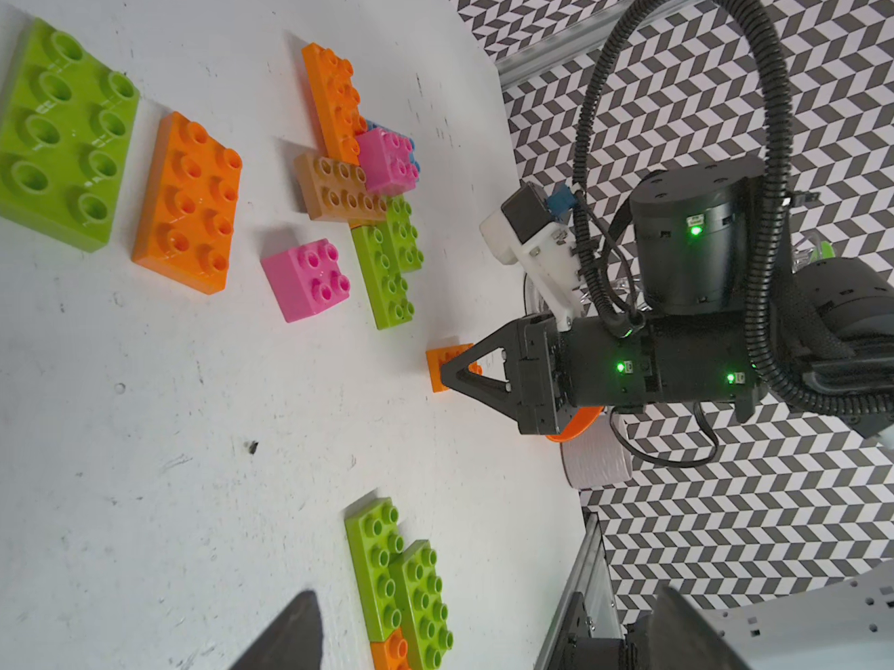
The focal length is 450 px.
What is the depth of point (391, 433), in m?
0.302
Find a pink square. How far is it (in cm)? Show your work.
Pixel: (306, 278)
Edges: (273, 293), (337, 268)
Size in pixels = √((337 - 273)² + (293 - 268)²) = 69 px
Real size ≈ 3.5 cm
Distance = focal length × real size / size in pixels = 450 × 3.5 / 69 = 22.8 cm
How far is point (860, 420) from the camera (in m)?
0.253
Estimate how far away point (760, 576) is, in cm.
71.6
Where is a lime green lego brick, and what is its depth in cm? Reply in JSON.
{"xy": [48, 179], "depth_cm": 14.0}
